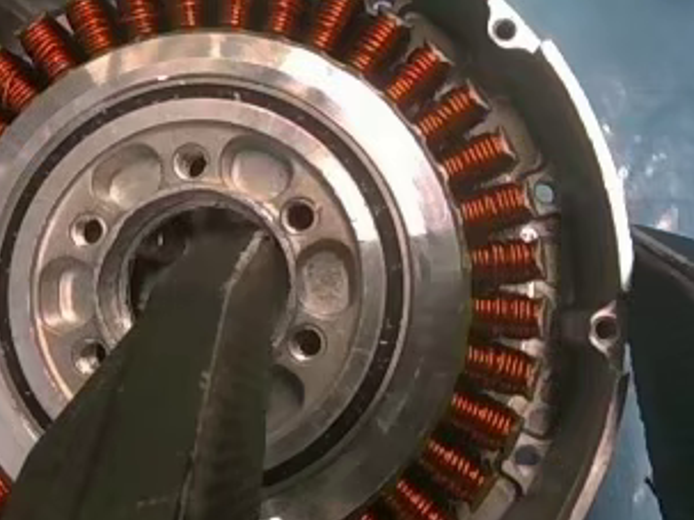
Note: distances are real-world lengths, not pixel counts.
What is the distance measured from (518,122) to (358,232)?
0.079ft

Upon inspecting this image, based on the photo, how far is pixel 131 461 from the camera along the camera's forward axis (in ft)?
0.217

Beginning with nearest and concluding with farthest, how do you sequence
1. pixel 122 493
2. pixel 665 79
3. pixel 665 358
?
pixel 122 493, pixel 665 358, pixel 665 79

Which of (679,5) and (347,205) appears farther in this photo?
(679,5)

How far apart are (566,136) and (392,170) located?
0.067 ft

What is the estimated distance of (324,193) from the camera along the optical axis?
10.4cm

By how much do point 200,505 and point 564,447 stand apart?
0.050 meters

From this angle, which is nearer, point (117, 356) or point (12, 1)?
point (117, 356)

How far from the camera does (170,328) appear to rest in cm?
8.0

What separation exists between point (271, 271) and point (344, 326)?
0.035ft

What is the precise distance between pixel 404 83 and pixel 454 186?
1.4cm

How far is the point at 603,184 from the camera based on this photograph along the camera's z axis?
10.0 centimetres

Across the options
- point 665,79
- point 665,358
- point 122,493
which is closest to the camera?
point 122,493

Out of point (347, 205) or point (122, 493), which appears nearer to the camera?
point (122, 493)

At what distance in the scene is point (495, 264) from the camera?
4.13 inches

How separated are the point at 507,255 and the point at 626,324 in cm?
1.5

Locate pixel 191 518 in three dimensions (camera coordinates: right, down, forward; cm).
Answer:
(-1.1, 1.8, 6.4)

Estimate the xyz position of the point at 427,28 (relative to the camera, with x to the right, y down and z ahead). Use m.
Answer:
(0.010, -0.028, 0.108)

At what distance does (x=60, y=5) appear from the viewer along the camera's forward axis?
11.2 centimetres

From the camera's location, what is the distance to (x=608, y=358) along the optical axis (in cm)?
10.1

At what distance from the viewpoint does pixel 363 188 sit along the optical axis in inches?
4.08

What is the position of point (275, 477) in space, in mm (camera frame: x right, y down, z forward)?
(-8, 25, 106)

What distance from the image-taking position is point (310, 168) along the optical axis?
0.103 m
